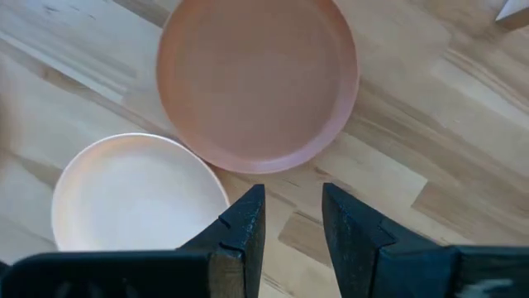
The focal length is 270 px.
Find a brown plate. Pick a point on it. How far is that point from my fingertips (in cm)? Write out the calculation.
Where the fingertips would meet: at (294, 195), depth ≈ 10.9 cm
Brown plate: at (258, 83), depth ≈ 26.7 cm
Forward = object depth - fingertip depth = 26.7 - 10.9 = 15.8 cm
Right of the fingertips ≈ -2.1 cm
Down from the fingertips ≈ -8.5 cm
Distance = sqrt(forward^2 + right^2 + down^2) = sqrt(15.8^2 + (-2.1)^2 + (-8.5)^2) = 18.1 cm
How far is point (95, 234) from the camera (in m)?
0.299
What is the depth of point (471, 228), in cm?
27.5
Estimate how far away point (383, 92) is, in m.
0.262
